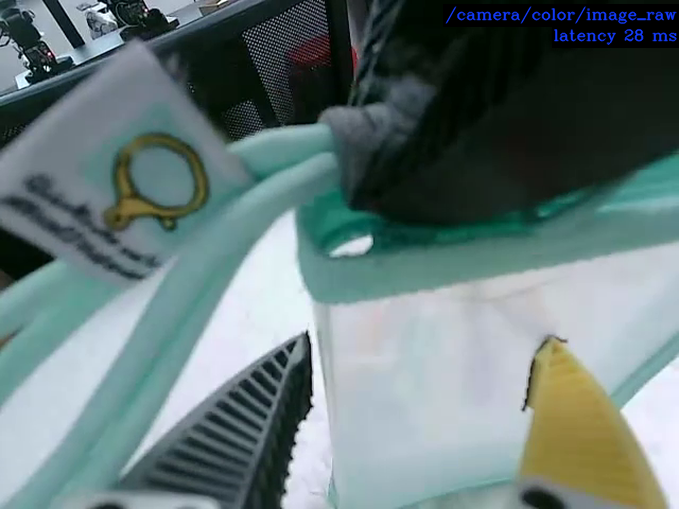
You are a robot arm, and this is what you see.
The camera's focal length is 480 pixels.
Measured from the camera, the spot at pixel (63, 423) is 37.7 cm away.
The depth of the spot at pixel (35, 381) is 42.4 cm.
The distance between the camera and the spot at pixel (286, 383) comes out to 11.0 cm.
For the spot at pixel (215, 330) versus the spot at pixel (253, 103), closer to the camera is the spot at pixel (215, 330).
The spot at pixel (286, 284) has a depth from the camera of 42.5 cm.
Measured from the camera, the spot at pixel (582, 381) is 10.6 cm away.
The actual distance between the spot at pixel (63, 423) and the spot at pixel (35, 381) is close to 7.3 cm.
